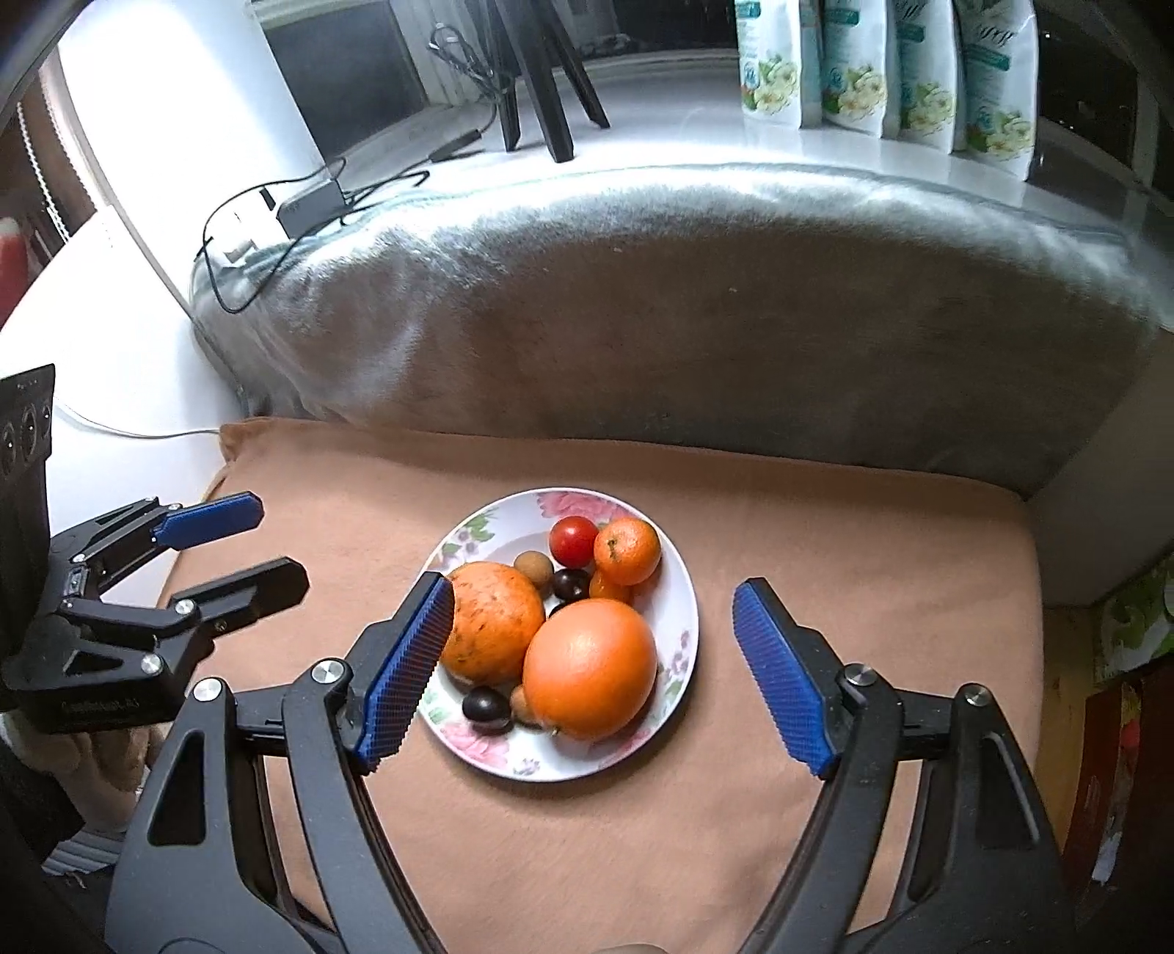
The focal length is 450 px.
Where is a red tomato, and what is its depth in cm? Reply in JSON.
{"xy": [572, 538], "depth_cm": 25.4}
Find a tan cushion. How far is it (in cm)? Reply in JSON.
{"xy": [915, 571], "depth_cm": 21.9}
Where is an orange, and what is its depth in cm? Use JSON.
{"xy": [588, 674], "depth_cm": 17.9}
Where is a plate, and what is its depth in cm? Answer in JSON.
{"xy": [515, 525], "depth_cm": 29.0}
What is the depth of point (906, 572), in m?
0.221
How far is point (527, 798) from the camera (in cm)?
20.4
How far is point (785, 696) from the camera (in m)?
0.076
